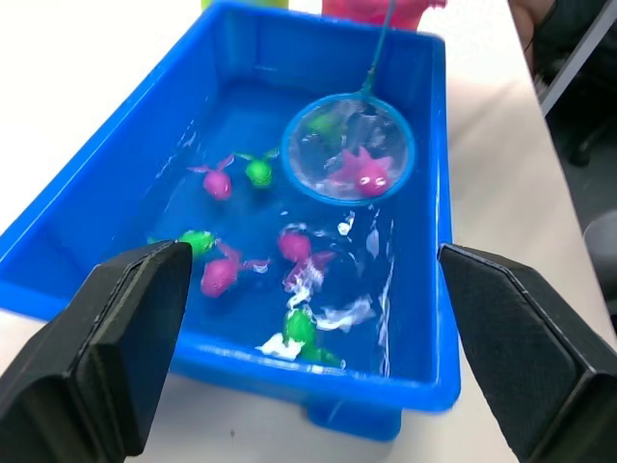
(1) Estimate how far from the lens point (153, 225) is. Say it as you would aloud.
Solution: Twenty-four centimetres
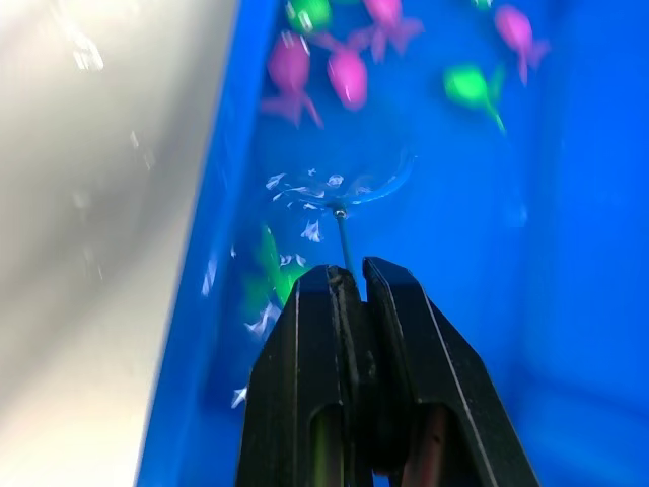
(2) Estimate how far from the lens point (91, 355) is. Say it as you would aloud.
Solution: Seventeen centimetres
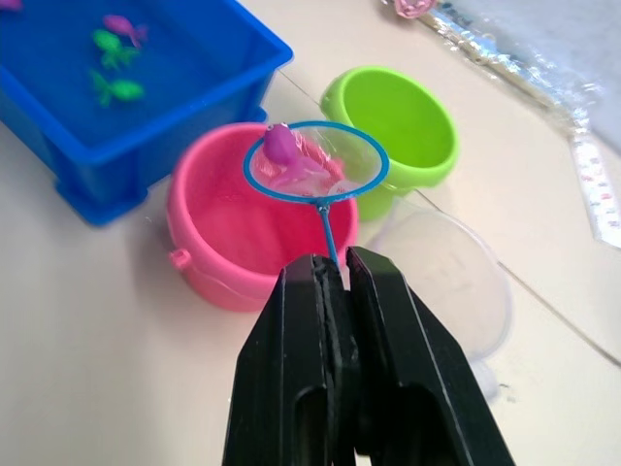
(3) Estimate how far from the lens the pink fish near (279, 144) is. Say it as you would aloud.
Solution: Twenty centimetres
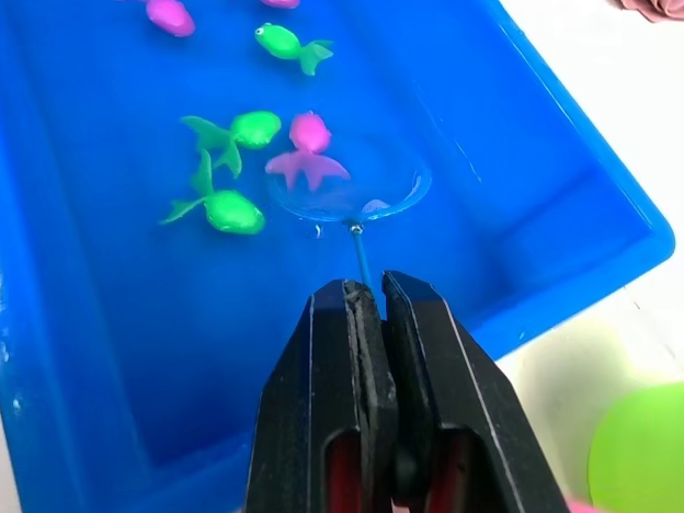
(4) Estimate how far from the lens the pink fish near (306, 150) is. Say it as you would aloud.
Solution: Nineteen centimetres
